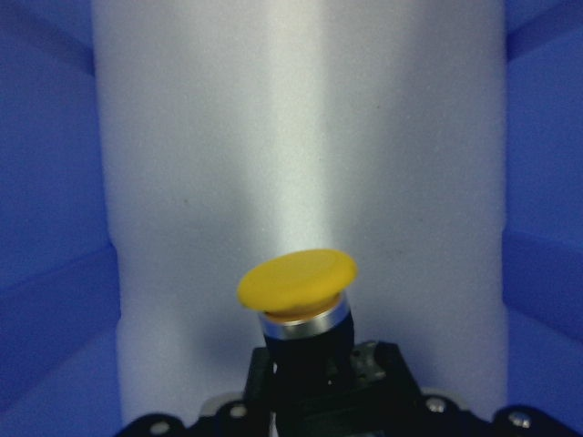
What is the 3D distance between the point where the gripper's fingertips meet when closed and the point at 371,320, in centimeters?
3.9

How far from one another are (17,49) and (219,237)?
0.320ft

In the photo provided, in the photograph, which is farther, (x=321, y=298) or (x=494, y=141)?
(x=494, y=141)

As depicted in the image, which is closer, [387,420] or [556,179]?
[387,420]

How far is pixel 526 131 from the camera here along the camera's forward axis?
169 mm

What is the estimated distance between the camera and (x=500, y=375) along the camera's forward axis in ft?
0.627

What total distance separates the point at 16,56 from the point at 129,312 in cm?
11.0

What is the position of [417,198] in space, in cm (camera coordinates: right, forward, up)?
(5.3, 18.5, 0.8)

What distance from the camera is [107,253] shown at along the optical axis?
176 millimetres

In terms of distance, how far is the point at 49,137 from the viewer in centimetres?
14.2

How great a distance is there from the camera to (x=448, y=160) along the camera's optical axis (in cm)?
18.3

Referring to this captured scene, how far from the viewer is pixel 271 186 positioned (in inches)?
7.23

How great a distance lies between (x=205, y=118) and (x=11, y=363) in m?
0.112

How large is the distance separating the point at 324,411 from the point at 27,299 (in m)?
0.097

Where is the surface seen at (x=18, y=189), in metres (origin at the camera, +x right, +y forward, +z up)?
(-0.083, 0.126, 0.008)

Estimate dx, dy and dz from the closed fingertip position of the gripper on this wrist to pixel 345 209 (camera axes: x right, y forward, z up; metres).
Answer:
(0.011, 0.025, 0.063)

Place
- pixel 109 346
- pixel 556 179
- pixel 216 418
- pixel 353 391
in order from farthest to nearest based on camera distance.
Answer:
pixel 109 346
pixel 556 179
pixel 353 391
pixel 216 418

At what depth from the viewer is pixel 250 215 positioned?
0.605 ft

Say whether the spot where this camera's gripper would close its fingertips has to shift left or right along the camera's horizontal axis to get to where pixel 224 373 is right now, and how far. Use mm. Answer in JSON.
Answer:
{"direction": "left", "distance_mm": 43}

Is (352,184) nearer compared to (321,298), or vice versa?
(321,298)

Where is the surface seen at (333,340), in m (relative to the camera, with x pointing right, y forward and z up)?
(0.012, 0.137, -0.041)

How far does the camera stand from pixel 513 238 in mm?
178

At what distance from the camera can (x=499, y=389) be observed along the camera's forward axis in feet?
0.629

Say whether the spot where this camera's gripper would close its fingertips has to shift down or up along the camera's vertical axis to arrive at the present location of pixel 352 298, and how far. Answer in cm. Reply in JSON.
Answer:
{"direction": "up", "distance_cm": 2.3}

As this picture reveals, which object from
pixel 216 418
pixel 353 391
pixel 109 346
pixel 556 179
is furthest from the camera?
pixel 109 346

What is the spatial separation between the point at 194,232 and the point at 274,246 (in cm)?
3.6

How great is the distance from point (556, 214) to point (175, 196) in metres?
0.151
